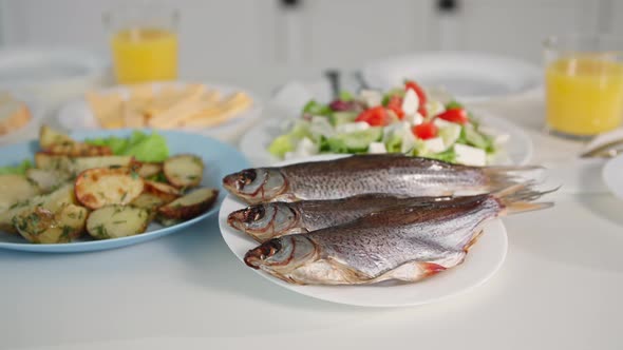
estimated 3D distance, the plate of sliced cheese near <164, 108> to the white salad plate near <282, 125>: 5.9 in
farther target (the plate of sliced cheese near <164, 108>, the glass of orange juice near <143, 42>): the glass of orange juice
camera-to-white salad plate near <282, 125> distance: 37.3 in
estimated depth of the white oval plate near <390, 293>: 26.7 in
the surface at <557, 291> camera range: 28.2 in
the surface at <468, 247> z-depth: 27.8 in
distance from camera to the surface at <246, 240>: 28.3 in
